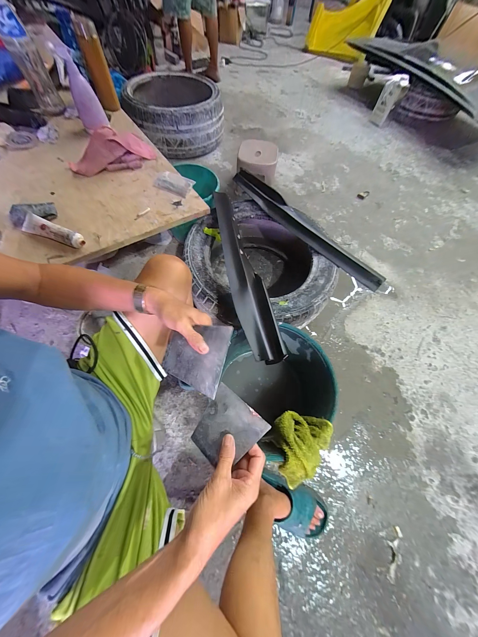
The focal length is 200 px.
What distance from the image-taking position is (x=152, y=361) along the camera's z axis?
472 mm

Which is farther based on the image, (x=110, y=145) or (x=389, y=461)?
(x=389, y=461)

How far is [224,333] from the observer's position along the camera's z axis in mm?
305

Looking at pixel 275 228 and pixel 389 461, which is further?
pixel 275 228

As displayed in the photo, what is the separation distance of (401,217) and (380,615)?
5.503 feet

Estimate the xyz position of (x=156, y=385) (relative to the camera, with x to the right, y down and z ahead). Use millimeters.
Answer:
(-202, 164, 496)

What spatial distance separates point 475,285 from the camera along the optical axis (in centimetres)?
105.5

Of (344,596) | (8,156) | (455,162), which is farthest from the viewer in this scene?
(455,162)

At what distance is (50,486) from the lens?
0.703ft

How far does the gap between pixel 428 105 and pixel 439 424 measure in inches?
98.57

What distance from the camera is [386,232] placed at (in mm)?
1173

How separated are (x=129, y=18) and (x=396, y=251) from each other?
8.590 ft

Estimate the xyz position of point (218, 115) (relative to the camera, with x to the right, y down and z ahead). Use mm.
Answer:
(-133, -1306, 1312)

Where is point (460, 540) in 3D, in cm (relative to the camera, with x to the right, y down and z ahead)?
(66.1, 66.3, 60.7)

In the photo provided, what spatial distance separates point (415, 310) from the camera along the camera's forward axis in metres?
0.963

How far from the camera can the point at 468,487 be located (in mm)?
665

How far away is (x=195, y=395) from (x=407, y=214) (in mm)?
1595

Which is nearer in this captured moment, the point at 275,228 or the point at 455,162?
the point at 275,228

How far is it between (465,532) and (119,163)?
5.167ft

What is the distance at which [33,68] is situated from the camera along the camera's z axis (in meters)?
0.689

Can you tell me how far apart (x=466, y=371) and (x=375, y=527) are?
702 mm

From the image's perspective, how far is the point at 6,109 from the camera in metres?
0.711

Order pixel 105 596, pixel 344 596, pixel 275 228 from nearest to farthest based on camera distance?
1. pixel 105 596
2. pixel 344 596
3. pixel 275 228
